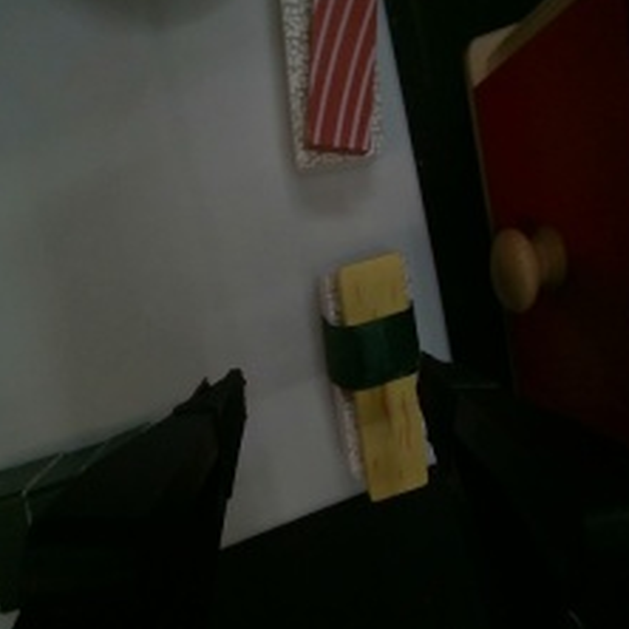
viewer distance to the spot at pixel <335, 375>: 190mm
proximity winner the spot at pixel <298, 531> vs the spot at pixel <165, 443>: the spot at pixel <165, 443>
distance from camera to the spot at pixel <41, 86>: 194mm
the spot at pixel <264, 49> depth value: 200mm
